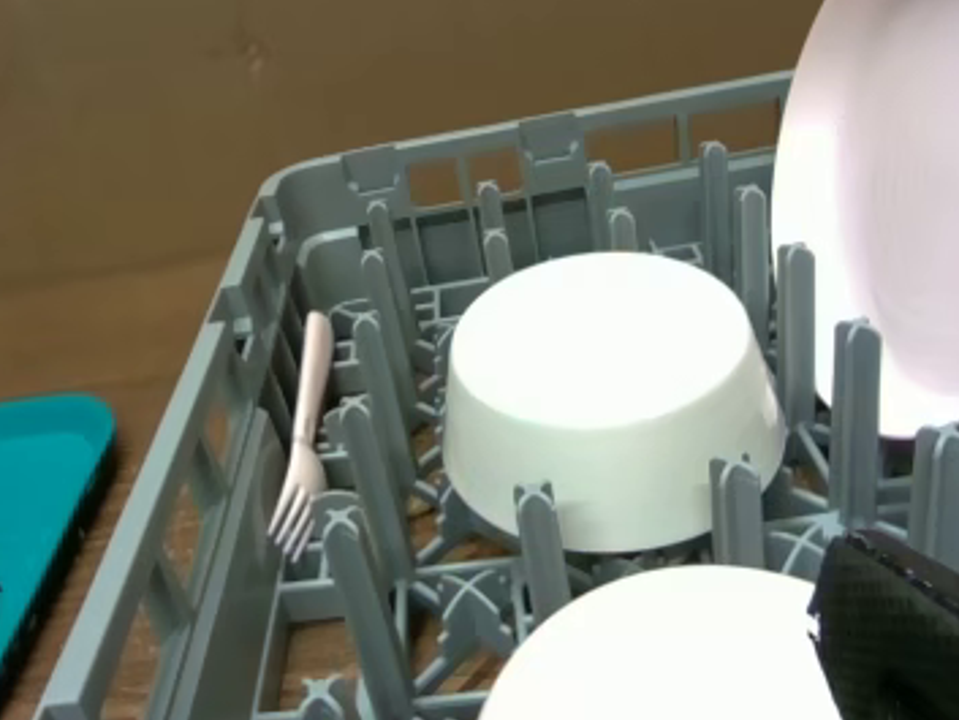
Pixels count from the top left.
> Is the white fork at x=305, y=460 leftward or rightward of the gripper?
left
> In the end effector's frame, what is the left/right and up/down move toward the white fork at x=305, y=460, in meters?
0.041 to the left, then 0.155 down
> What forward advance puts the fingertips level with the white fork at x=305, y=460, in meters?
0.219
